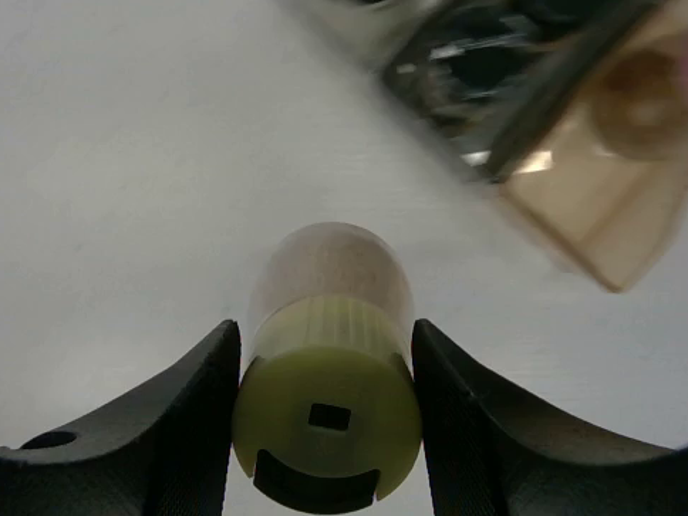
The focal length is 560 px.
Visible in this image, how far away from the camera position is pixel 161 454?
7.5 centimetres

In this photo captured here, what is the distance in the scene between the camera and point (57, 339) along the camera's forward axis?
1.122 feet

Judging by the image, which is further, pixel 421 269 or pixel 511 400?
pixel 421 269

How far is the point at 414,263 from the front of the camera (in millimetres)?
334

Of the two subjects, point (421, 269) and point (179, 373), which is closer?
point (179, 373)

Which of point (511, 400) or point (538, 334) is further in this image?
point (538, 334)

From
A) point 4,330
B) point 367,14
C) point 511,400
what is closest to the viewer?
point 511,400

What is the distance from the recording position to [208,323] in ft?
1.11

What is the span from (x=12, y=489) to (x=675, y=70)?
0.32 m

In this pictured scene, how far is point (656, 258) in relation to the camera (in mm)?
332

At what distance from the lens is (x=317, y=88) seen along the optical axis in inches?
12.79

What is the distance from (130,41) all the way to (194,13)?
0.04 metres

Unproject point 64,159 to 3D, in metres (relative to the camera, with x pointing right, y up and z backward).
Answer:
(-0.168, 0.059, -0.331)

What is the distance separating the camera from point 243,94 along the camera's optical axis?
1.069ft

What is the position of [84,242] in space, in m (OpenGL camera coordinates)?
(-0.158, 0.010, -0.335)

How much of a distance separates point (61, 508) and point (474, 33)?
0.26m

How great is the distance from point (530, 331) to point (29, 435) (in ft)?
1.05

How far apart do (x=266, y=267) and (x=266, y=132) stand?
7.9 cm

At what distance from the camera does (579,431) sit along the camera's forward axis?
0.08m

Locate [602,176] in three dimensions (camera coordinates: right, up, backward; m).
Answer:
(0.151, 0.048, -0.328)

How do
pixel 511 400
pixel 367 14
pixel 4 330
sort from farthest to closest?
1. pixel 4 330
2. pixel 367 14
3. pixel 511 400

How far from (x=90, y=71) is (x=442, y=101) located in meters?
0.21

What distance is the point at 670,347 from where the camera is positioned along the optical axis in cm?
33.6
